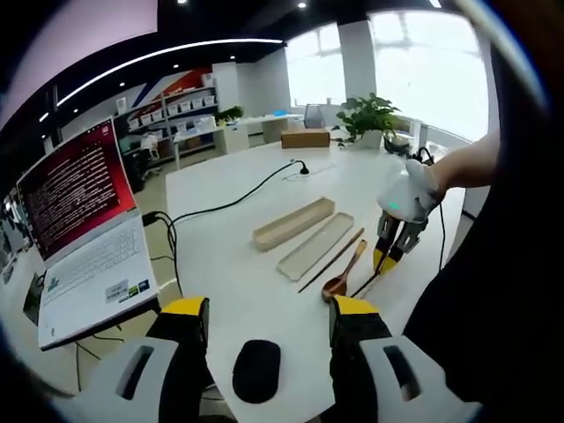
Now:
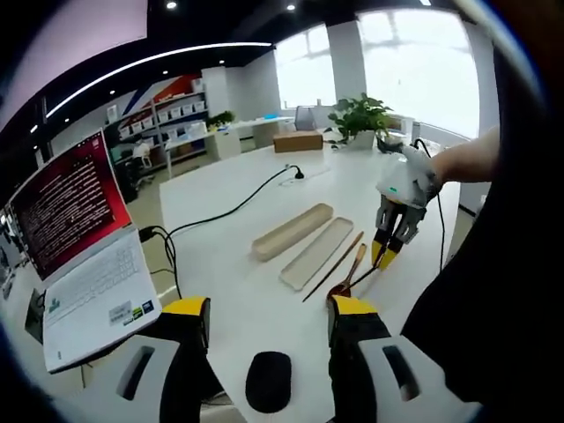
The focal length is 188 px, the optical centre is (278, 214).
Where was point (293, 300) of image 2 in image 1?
[288, 291]
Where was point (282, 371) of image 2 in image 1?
[271, 361]
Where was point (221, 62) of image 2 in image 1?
[232, 57]
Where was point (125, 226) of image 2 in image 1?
[130, 210]
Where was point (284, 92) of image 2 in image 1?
[294, 89]
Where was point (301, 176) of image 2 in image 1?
[306, 172]
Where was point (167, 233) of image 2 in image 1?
[171, 220]
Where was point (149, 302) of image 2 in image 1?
[145, 282]
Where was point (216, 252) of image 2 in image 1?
[217, 240]
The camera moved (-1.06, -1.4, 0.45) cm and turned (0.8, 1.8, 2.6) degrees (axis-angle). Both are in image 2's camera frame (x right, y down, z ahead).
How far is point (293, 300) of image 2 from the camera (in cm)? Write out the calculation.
Match in image 1: (288, 291)
Lens distortion: too large to triangulate
Depth by eye ≈ 30.5 cm
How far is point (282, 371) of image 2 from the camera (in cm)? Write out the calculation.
Match in image 1: (271, 361)
Lens distortion: too large to triangulate
Depth by eye ≈ 18.5 cm
